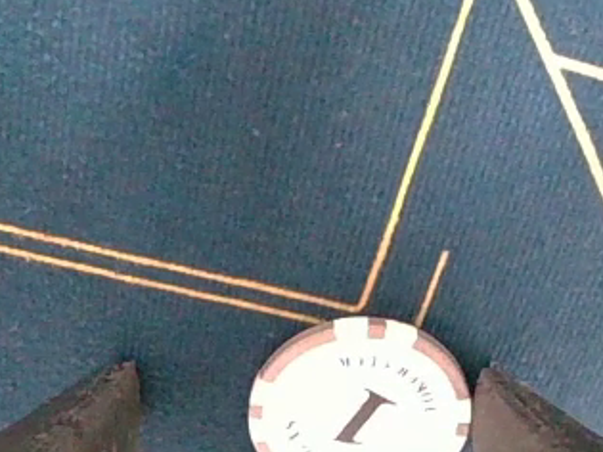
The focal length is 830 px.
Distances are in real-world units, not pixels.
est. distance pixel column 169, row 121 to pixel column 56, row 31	2.0 cm
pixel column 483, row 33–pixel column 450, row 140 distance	1.7 cm
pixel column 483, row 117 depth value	12.6 cm
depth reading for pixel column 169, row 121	12.7 cm
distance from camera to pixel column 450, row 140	12.8 cm
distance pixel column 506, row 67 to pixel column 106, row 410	7.9 cm
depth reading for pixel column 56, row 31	12.1 cm
